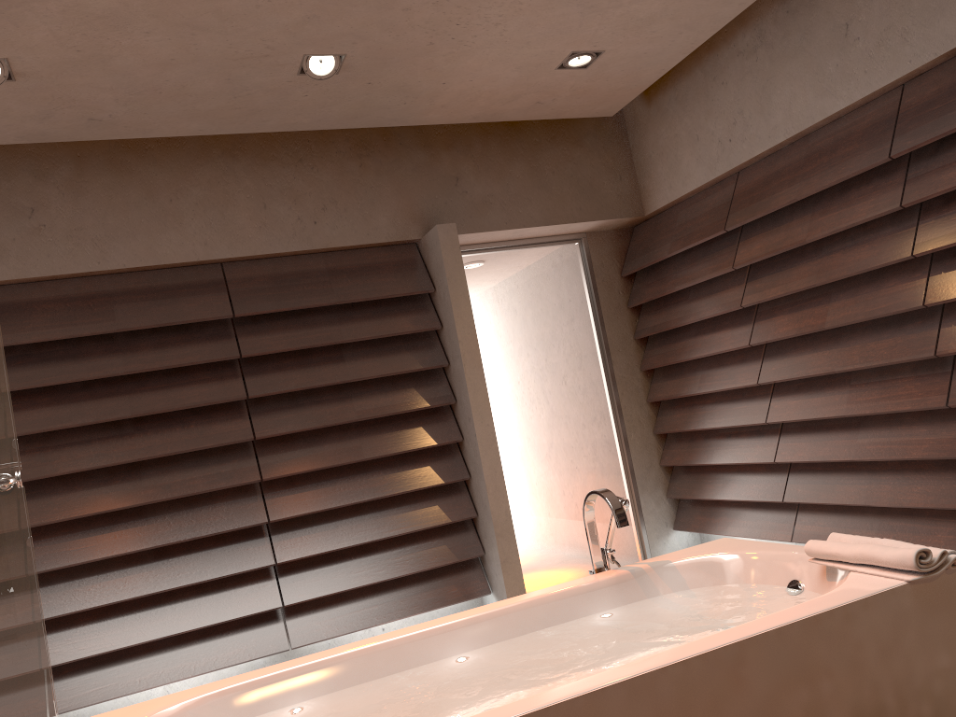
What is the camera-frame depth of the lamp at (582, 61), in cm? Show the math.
Edges: (557, 68), (601, 52)
Actual span across the view ≈ 20.8 cm
Span in the image = sqrt((601 - 557)^2 + (68 - 52)^2) = 47 px
Focal length ≈ 830 px
Depth = focal length * actual span / span in the image = 830 * 20.8 / 47 = 367.3 cm
